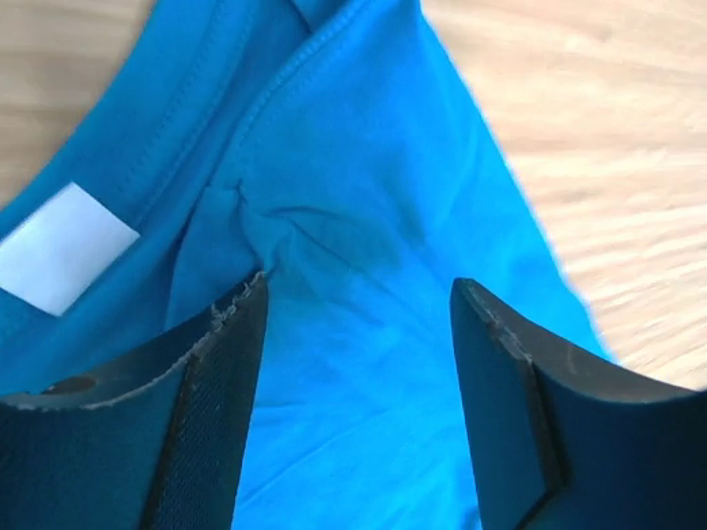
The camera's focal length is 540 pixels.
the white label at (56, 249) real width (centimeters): 2.6
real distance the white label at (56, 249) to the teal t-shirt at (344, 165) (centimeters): 7.6
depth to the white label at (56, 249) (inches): 4.7
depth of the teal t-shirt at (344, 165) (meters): 0.155
